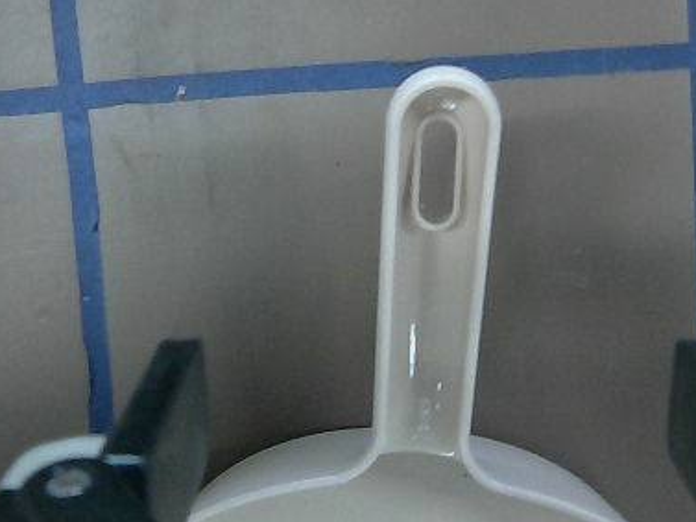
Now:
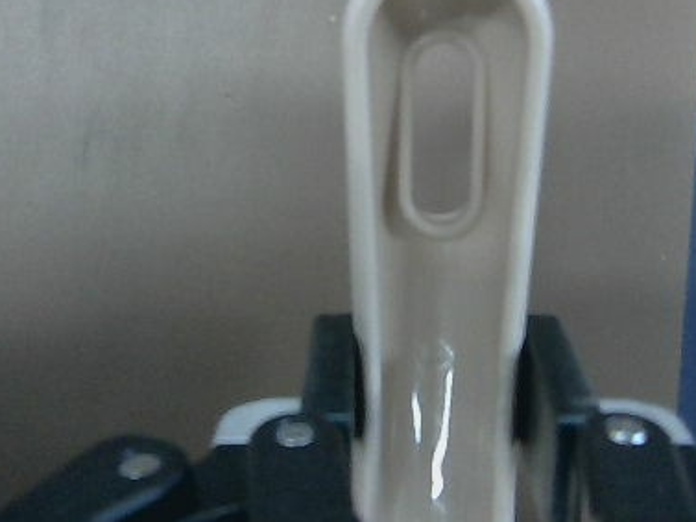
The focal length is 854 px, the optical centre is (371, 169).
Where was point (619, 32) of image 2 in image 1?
[632, 192]
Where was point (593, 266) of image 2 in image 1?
[634, 365]
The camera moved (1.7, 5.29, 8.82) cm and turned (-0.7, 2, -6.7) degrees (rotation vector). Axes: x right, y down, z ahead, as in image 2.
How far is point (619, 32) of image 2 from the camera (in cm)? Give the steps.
Match in image 1: (632, 192)
Lens distortion: small
Corrected for the turn = (632, 192) rotated by (0.7, -2, 6.7) degrees = (596, 210)
Disparity in y = 210 - 32 = 178 px
Pixels from centre = 210 - 169 = 41 px
Depth = (focal length × move down - pixels from centre × move ahead) / disparity = (854 × 5.29 - 41 × 8.82) / 178 = (4517.66 - 361.62) / 178 = 4156.04 / 178 = 23.3 cm
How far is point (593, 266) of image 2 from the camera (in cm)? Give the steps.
Match in image 1: (634, 365)
Lens distortion: small
Corrected for the turn = (634, 365) rotated by (0.7, -2, 6.7) degrees = (577, 379)
Disparity in y = 379 - 266 = 113 px
Pixels from centre = 379 - 169 = 210 px
Depth = (focal length × move down - pixels from centre × move ahead) / disparity = (854 × 5.29 - 210 × 8.82) / 113 = (4517.66 - 1852.2) / 113 = 2665.46 / 113 = 23.6 cm
